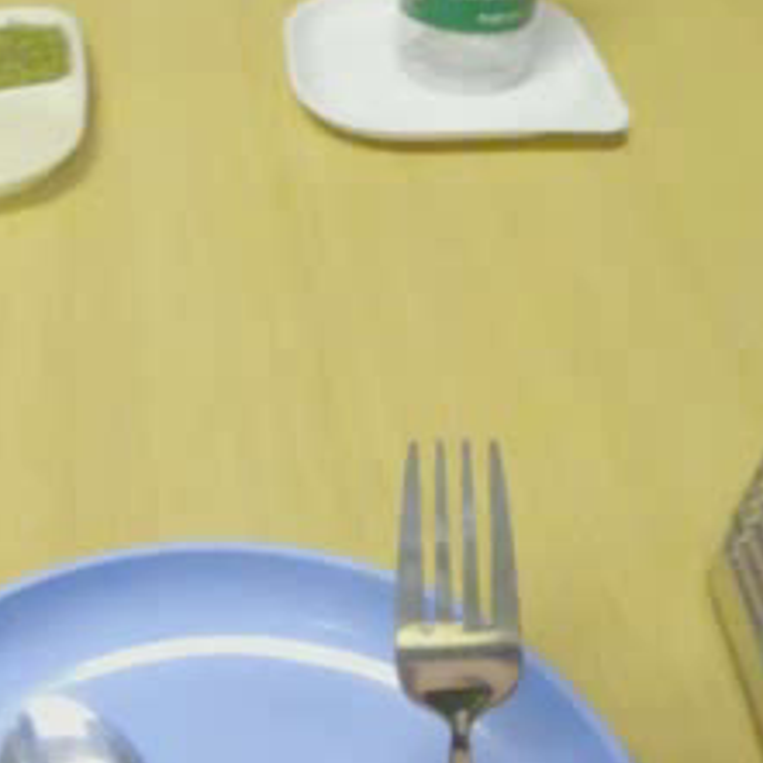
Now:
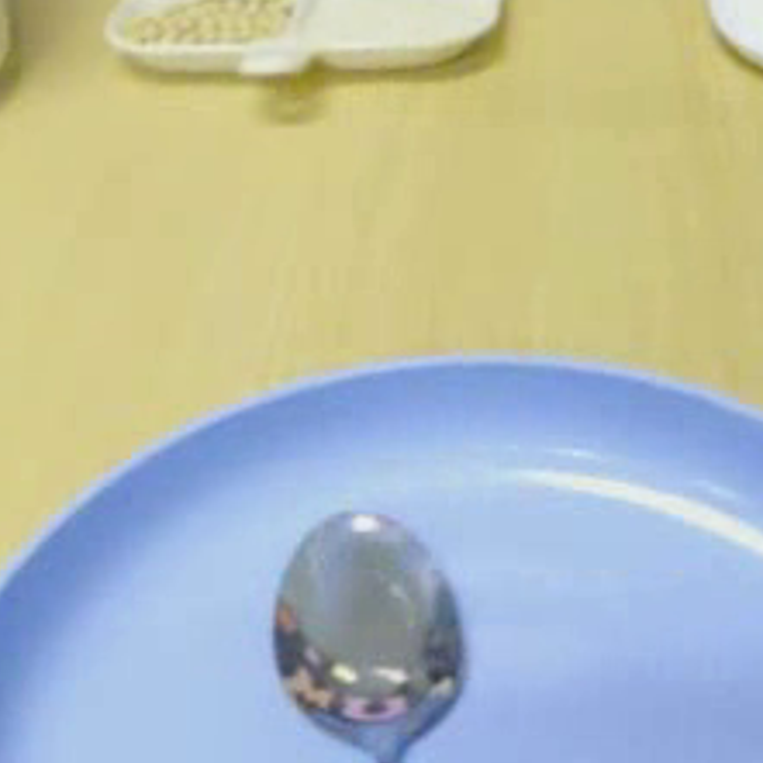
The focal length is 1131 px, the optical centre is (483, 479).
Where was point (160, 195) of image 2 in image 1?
out of view
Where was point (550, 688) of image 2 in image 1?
out of view
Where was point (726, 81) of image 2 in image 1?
[309, 150]
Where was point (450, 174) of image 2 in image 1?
[55, 308]
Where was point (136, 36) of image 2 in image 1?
out of view
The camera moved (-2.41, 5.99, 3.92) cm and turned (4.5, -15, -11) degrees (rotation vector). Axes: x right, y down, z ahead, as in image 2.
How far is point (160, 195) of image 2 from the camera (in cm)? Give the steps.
Match in image 1: out of view, so can't triangulate
Depth by eye ≈ 35.0 cm
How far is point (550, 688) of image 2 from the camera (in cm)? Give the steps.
Match in image 1: out of view, so can't triangulate
Depth by eye ≈ 21.7 cm
